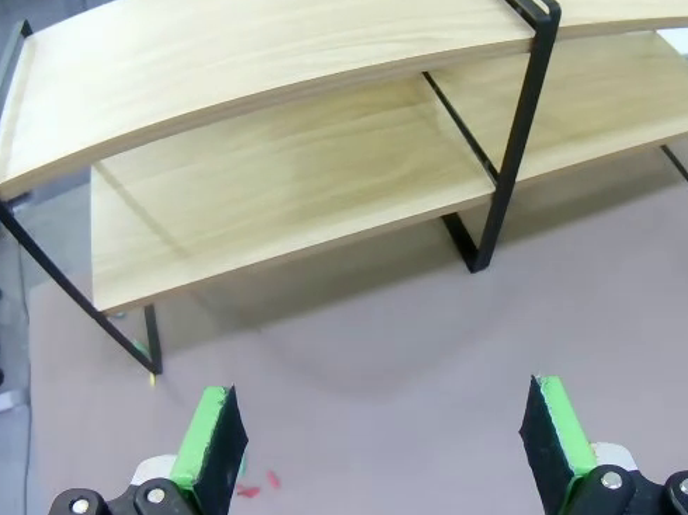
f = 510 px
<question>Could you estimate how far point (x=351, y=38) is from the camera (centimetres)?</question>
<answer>The depth is 32.5 centimetres.</answer>
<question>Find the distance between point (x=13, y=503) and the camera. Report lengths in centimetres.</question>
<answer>121.3 centimetres from the camera.</answer>
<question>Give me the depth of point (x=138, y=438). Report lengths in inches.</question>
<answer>About 20.9 inches.</answer>
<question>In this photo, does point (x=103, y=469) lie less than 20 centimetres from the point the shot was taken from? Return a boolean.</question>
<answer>False</answer>
